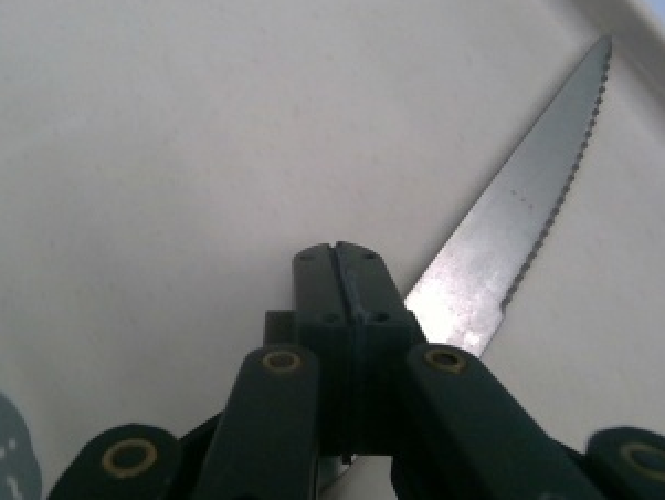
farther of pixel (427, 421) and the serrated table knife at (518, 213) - The serrated table knife at (518, 213)
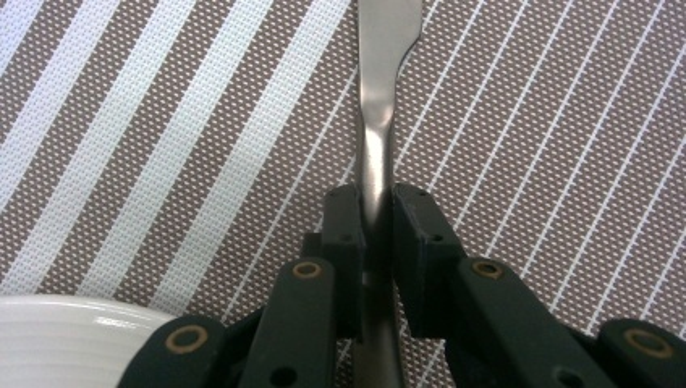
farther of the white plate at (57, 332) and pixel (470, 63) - Pixel (470, 63)
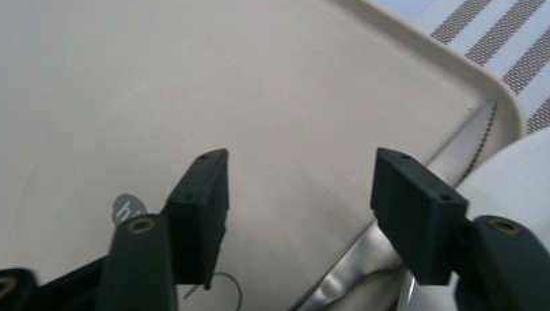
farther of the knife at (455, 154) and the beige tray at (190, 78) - The beige tray
